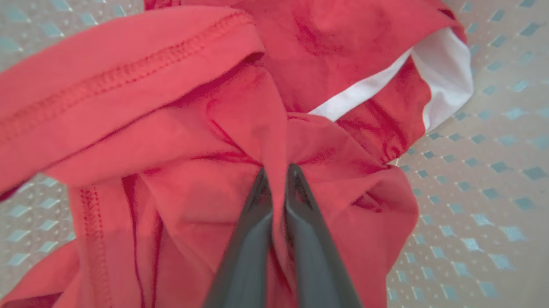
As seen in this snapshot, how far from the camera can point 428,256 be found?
12.7 centimetres

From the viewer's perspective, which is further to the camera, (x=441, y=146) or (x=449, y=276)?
(x=441, y=146)

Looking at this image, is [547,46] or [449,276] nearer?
[547,46]

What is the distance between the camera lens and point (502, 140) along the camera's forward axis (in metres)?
0.101

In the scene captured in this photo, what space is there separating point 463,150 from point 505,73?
3.9 centimetres

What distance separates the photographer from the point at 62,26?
0.372 ft

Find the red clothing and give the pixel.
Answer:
(216, 132)

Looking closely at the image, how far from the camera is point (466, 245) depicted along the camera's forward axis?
0.107 metres

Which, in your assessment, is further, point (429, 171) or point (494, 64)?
point (429, 171)

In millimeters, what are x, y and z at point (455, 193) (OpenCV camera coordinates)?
(90, 20, 119)

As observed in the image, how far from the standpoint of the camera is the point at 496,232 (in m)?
0.095

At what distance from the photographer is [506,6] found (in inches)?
3.95

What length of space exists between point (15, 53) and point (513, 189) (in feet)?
0.680

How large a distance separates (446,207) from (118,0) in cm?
20.2

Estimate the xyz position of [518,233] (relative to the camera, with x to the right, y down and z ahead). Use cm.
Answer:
(9.1, 3.0, 8.6)

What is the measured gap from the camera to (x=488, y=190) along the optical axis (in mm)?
103

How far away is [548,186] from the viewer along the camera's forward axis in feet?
0.261
